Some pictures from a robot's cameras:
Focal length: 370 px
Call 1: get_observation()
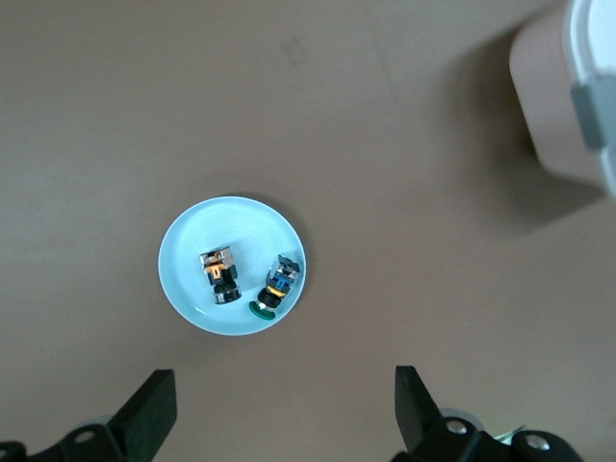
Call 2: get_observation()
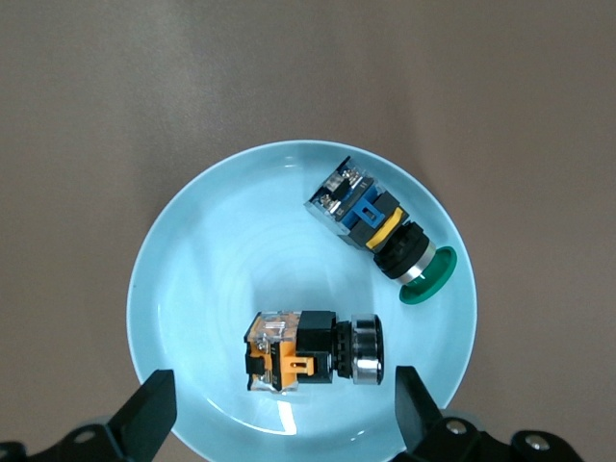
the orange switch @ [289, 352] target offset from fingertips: Right: 0.0 centimeters, then up: 0.5 centimeters, then forward: 1.5 centimeters.
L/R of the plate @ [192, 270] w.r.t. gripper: Left.
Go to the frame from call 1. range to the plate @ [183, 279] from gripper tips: 36.1 centimeters.
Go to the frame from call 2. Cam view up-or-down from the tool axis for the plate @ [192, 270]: Up.
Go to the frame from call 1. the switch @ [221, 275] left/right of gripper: Left.
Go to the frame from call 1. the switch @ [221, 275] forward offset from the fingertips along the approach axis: 28.8 centimeters.
